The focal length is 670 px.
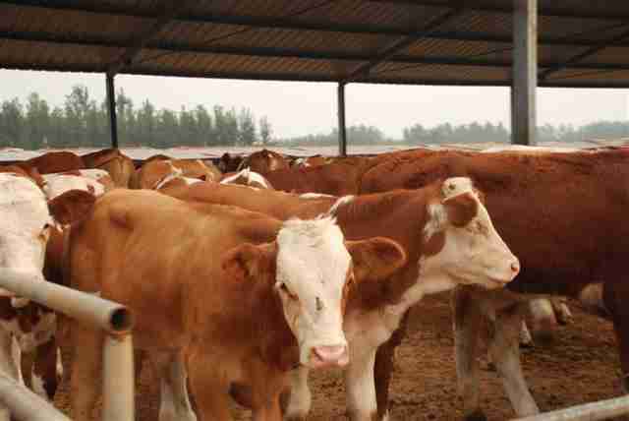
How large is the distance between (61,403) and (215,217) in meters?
2.26

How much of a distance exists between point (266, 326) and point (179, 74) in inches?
471

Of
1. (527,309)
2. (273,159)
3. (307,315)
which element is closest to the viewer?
(307,315)

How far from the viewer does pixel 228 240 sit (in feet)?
10.2

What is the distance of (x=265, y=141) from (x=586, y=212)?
3460cm

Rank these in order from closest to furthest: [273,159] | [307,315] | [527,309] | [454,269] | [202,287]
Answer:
1. [307,315]
2. [202,287]
3. [454,269]
4. [527,309]
5. [273,159]

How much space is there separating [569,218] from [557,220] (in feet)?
0.21

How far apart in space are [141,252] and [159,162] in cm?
694

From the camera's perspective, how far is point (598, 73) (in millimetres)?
17578

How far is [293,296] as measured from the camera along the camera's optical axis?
2533mm

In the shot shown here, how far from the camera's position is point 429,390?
4.81m

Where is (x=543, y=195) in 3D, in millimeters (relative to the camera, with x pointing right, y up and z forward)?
(1361, 90, 3955)

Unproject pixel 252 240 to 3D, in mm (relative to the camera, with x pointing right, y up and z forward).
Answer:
(-287, -138, 3062)

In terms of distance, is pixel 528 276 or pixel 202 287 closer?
pixel 202 287

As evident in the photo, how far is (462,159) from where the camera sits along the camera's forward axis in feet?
14.0

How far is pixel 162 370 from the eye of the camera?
4.11 metres

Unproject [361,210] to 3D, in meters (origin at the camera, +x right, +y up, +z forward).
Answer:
(0.25, 0.00, 3.64)

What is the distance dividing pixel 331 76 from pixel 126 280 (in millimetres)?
12840

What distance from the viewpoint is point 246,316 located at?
110 inches

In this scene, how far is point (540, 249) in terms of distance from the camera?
153 inches

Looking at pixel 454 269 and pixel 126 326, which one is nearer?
pixel 126 326

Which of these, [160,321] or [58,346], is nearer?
[160,321]

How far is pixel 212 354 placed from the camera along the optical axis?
2.81 metres
